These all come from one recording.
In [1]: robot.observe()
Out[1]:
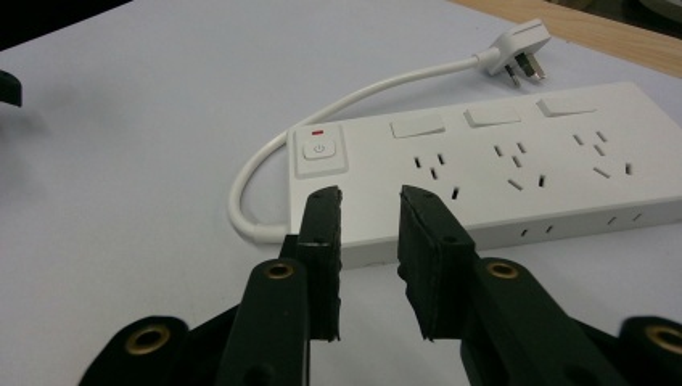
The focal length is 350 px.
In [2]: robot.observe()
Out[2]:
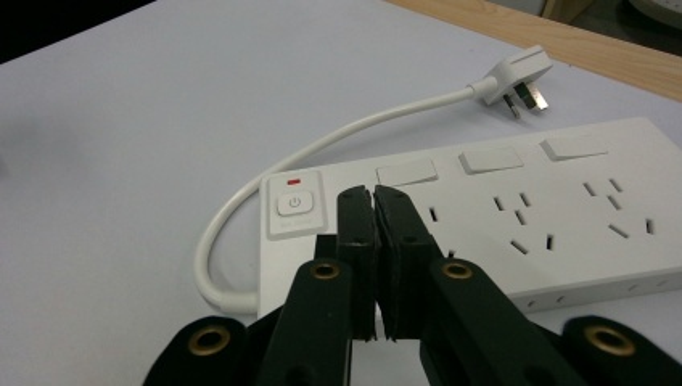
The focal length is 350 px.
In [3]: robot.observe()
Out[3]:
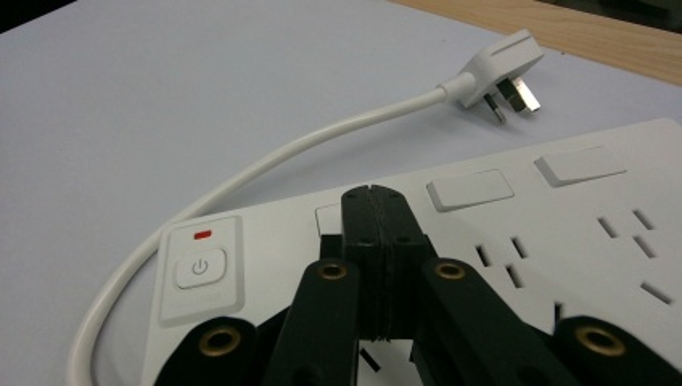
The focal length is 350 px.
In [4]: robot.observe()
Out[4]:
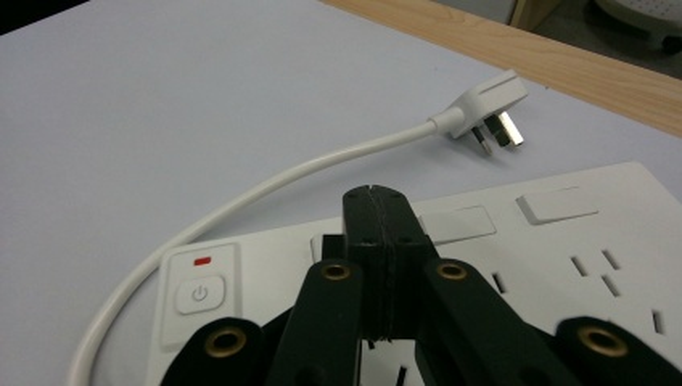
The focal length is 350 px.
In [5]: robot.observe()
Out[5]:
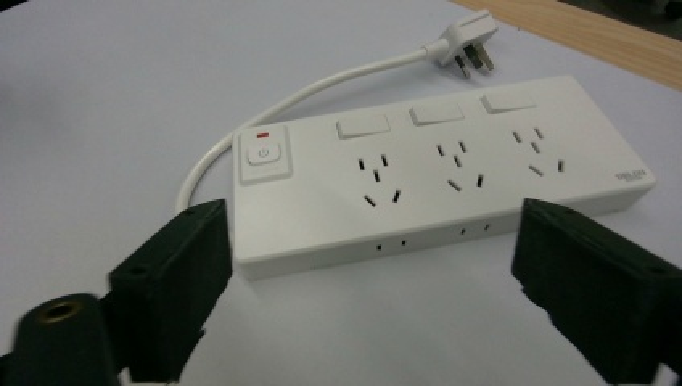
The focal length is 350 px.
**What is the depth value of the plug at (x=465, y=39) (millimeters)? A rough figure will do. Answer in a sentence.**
The estimated depth of the plug at (x=465, y=39) from the camera is 233 mm.

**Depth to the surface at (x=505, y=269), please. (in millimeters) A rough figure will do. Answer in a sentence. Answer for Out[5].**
From the lens, the surface at (x=505, y=269) is about 180 mm away.

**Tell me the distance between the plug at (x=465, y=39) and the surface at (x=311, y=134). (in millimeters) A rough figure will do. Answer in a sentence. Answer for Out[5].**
Taking depth into account, the plug at (x=465, y=39) and the surface at (x=311, y=134) are 125 mm apart.

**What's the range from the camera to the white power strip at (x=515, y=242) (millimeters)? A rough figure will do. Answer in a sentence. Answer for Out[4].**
The estimated depth of the white power strip at (x=515, y=242) from the camera is 136 mm.

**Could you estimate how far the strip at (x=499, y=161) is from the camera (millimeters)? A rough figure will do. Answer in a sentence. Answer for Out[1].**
The distance from the camera to the strip at (x=499, y=161) is 184 mm.

